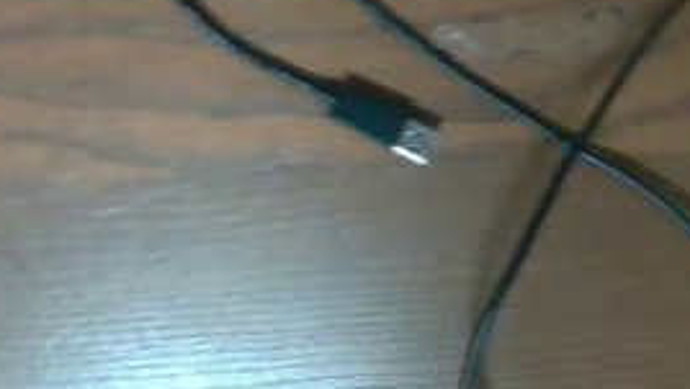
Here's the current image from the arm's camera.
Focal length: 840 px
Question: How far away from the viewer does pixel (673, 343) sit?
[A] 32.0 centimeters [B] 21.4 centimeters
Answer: A

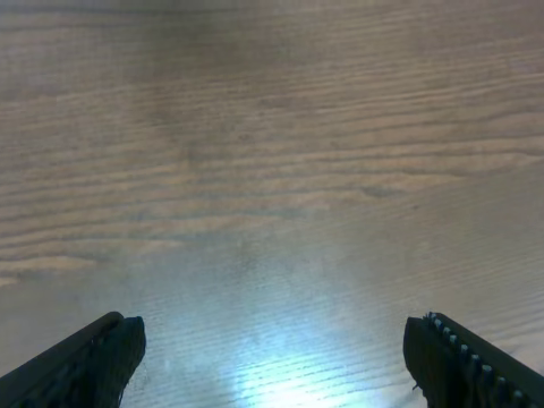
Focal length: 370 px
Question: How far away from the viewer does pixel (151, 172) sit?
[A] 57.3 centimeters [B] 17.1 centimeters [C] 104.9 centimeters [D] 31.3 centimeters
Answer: D

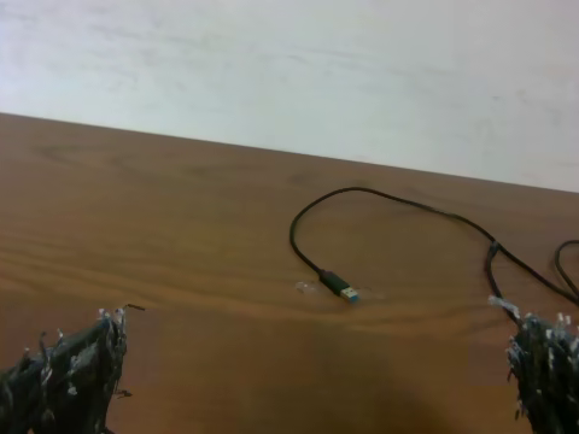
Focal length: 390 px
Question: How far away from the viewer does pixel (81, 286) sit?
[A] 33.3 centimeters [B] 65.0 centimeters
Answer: A

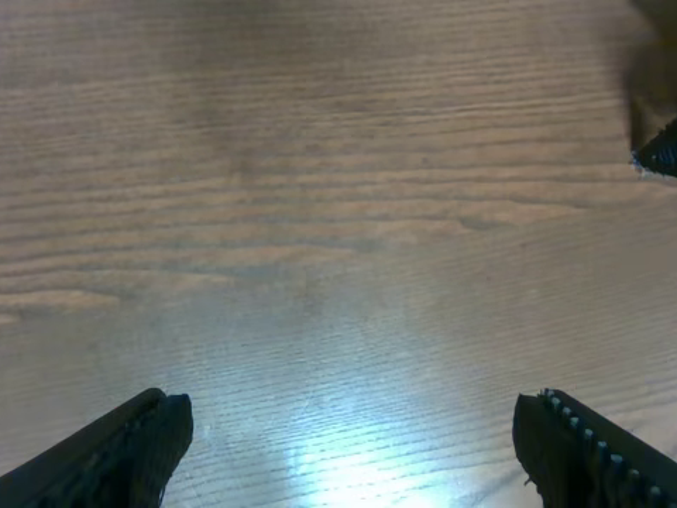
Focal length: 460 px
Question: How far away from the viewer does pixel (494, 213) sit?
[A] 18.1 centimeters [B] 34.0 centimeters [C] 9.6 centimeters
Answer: B

